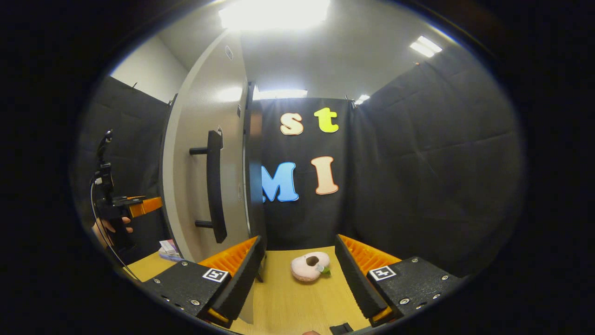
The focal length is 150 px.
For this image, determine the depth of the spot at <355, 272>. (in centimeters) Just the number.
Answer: 7.6
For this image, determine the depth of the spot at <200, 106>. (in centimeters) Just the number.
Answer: 15.8
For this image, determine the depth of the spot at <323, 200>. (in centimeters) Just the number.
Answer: 95.4
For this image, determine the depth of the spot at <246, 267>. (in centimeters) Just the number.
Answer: 8.7
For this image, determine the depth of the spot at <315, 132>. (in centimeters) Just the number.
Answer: 104.4
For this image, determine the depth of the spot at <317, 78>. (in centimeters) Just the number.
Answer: 186.6
